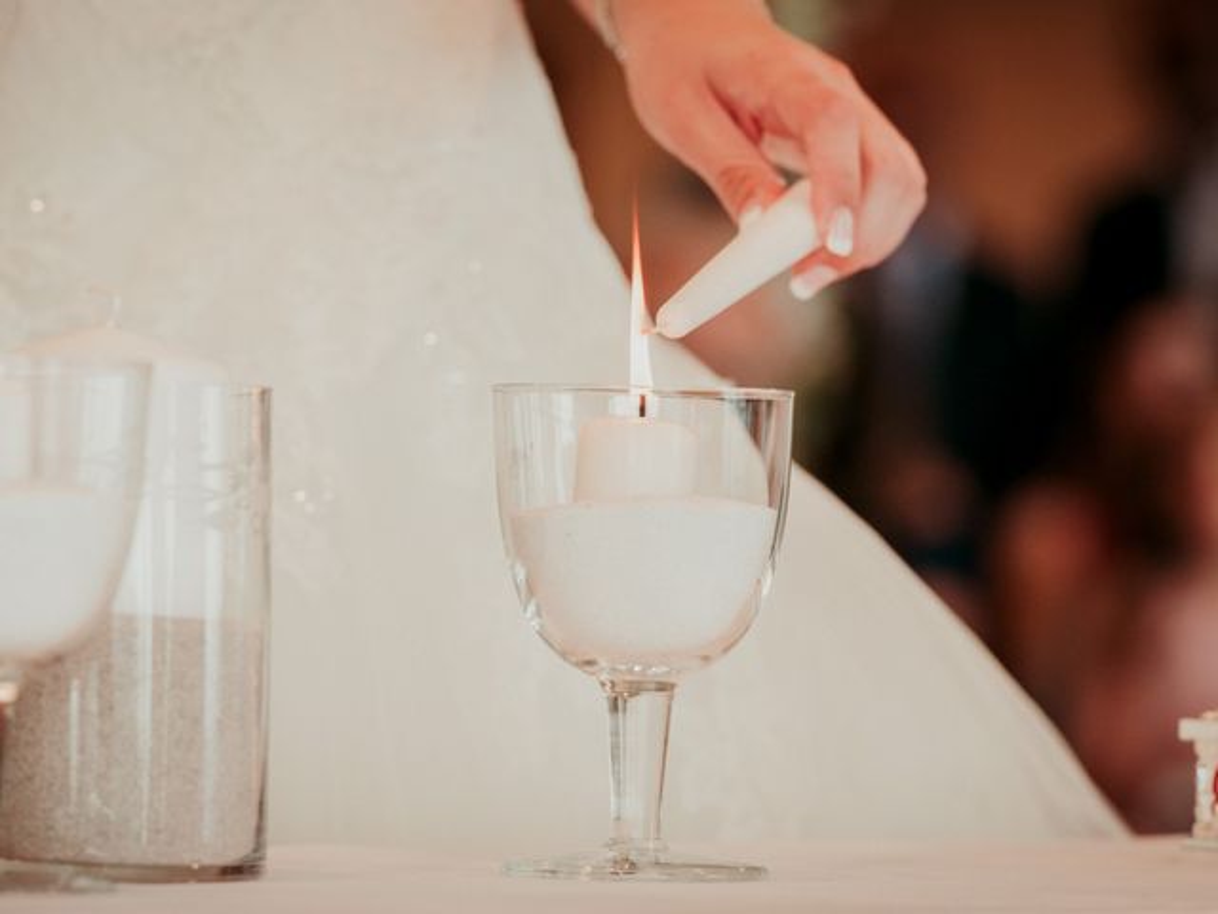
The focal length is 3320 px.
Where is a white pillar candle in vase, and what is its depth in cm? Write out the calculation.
Position in the image: (168, 475)
Endpoints: (145, 337), (191, 615)
Apparent span = sqrt((191 - 145)^2 + (615 - 337)^2) = 282 px
True span: about 7.9 cm
Distance = focal length * true span / apparent span = 3320 * 7.9 / 282 = 93.0 cm
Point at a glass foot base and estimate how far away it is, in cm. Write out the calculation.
Position in the image: (632, 867)
Endpoints: (503, 865), (766, 871)
Apparent span = sqrt((766 - 503)^2 + (871 - 865)^2) = 263 px
True span: about 7.7 cm
Distance = focal length * true span / apparent span = 3320 * 7.7 / 263 = 97.2 cm
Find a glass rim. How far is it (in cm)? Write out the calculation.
Position in the image: (640, 389)
Endpoints: (491, 385), (792, 397)
Apparent span = sqrt((792 - 491)^2 + (397 - 385)^2) = 301 px
True span: about 8.9 cm
Distance = focal length * true span / apparent span = 3320 * 8.9 / 301 = 98.2 cm
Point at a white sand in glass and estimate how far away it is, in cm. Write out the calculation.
Position in the image: (644, 577)
Endpoints: (526, 583), (767, 570)
Apparent span = sqrt((767 - 526)^2 + (583 - 570)^2) = 241 px
True span: about 7.0 cm
Distance = focal length * true span / apparent span = 3320 * 7.0 / 241 = 96.4 cm
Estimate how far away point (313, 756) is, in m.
1.273
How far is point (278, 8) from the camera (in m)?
1.354
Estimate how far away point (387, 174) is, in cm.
135.9
